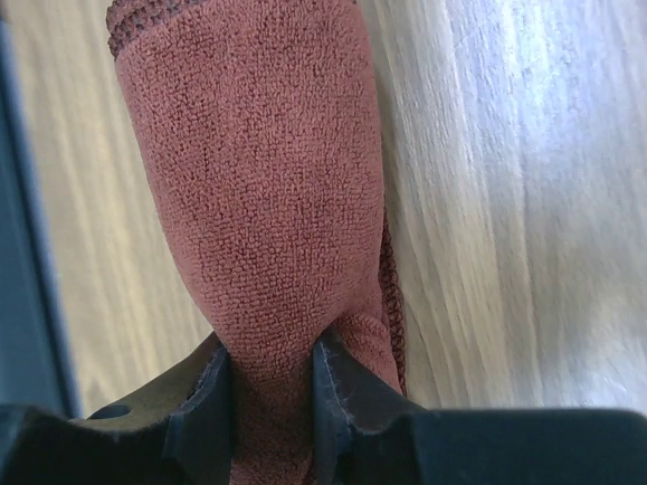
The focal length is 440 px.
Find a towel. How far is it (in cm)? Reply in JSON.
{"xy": [250, 94], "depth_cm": 10.3}
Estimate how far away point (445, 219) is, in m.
0.152
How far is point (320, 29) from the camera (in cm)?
10.7
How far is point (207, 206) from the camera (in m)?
0.107
